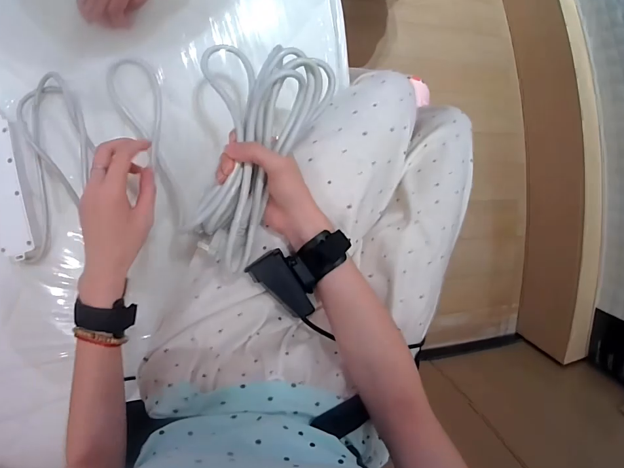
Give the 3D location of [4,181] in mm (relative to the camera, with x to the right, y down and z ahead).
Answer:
(-365, -71, 380)

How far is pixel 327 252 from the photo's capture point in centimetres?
38.4

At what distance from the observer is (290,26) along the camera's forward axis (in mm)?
459

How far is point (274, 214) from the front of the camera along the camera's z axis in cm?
39.6

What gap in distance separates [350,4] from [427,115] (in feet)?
1.79

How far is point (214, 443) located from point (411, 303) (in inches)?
10.98

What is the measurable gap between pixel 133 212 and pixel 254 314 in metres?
0.16

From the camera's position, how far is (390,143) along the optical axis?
1.478 ft

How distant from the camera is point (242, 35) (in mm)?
443

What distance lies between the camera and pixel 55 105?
0.41 metres

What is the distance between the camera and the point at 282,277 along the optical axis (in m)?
0.39

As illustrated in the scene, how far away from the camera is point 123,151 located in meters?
0.33

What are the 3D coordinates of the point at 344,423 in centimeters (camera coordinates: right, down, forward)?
(4.0, 18.2, 36.3)

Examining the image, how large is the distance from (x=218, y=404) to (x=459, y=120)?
48.6cm

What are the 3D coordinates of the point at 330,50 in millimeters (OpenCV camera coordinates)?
(34, -234, 482)

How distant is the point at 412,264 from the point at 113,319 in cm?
33.6

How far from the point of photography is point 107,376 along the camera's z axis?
320mm
